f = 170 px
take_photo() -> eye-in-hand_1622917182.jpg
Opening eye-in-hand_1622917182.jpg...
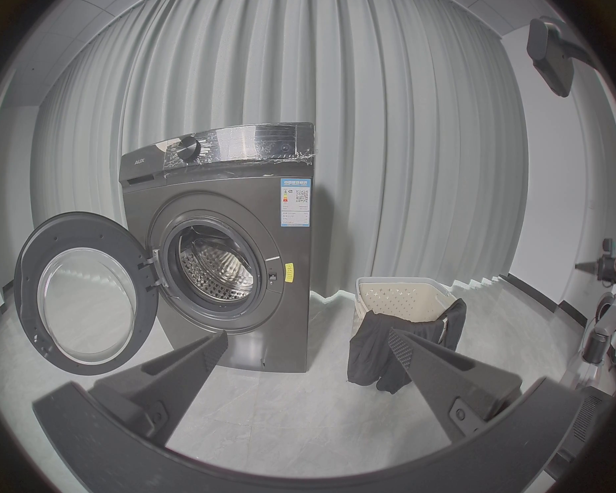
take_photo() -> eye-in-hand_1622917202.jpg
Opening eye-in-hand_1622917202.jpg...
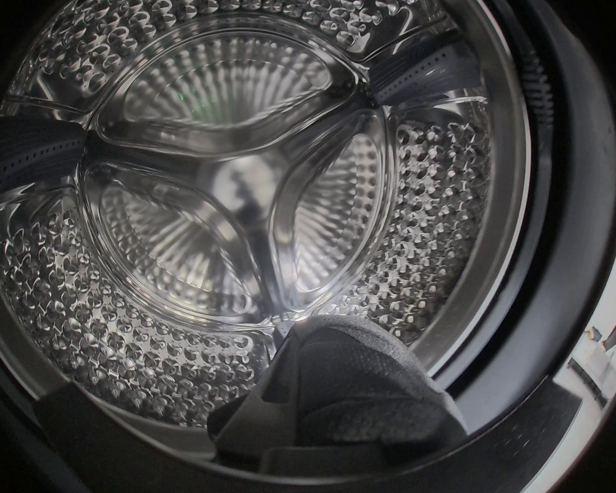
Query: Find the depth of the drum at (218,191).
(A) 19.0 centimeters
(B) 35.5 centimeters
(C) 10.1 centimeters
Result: A
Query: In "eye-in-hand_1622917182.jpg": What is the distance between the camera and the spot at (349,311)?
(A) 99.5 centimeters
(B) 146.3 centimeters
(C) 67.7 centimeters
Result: A
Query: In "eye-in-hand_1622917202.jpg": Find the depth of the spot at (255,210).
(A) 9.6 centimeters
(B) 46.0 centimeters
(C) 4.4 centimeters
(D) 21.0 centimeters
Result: D
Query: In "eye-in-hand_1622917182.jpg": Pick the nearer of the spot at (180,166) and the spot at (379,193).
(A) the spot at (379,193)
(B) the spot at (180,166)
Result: B
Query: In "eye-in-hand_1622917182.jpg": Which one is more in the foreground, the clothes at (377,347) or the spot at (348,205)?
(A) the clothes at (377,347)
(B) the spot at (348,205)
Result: A
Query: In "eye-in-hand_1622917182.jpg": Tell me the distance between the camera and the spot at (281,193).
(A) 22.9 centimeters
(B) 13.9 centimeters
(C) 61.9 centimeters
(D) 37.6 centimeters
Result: D
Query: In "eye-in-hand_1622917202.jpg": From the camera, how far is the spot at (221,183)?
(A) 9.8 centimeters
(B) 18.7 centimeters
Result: B
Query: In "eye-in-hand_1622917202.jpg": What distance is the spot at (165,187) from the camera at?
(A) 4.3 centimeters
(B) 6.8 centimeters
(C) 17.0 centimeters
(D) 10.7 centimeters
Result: C
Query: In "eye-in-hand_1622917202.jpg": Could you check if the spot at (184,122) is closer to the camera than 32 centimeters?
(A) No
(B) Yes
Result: B
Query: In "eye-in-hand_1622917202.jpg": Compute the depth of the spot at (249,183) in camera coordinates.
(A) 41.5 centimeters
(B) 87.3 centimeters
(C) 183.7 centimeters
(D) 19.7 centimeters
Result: D
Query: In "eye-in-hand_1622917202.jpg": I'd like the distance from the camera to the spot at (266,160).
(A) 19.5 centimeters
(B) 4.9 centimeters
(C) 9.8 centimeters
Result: A
